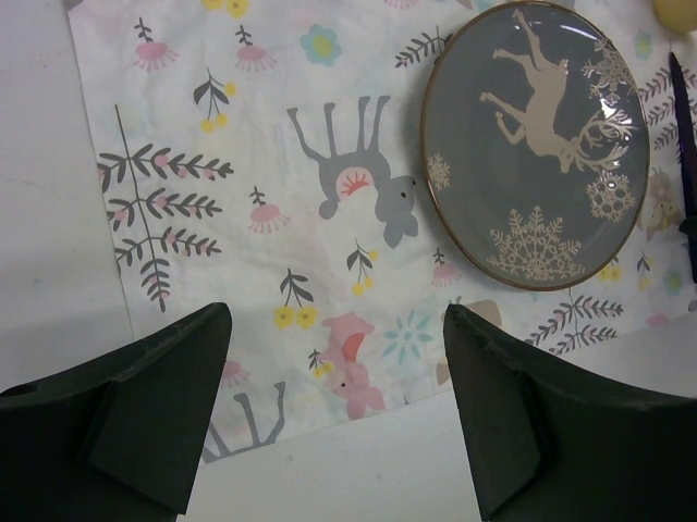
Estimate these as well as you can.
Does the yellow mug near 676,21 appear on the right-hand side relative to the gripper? Yes.
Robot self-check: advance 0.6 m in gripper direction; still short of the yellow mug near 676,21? No.
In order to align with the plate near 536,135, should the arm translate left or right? Right, no doubt.
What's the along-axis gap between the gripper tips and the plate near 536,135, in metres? 0.202 m along the approach axis.
